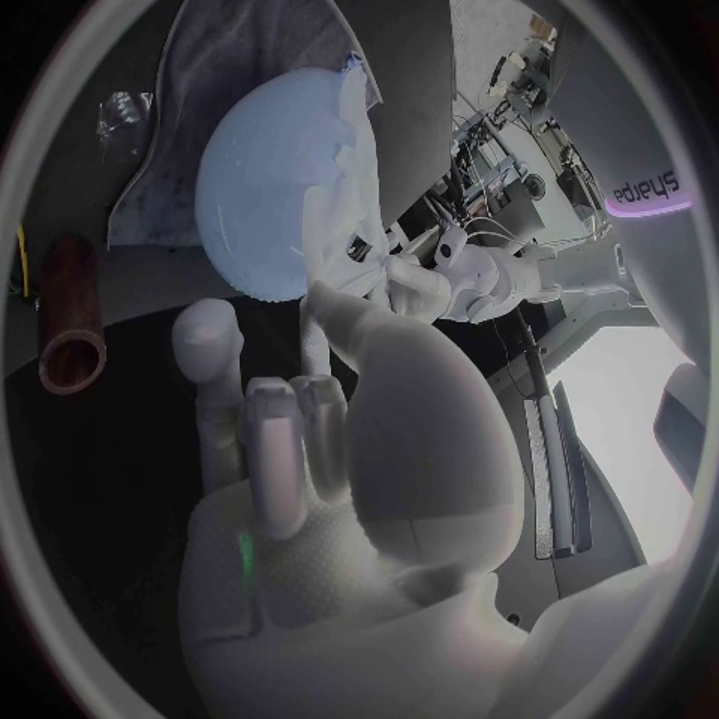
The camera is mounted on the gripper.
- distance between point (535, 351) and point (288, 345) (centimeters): 96.0
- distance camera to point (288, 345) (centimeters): 87.4
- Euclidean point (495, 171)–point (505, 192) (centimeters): 15.2
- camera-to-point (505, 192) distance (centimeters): 94.7
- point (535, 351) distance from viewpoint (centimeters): 49.5
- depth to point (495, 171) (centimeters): 87.8
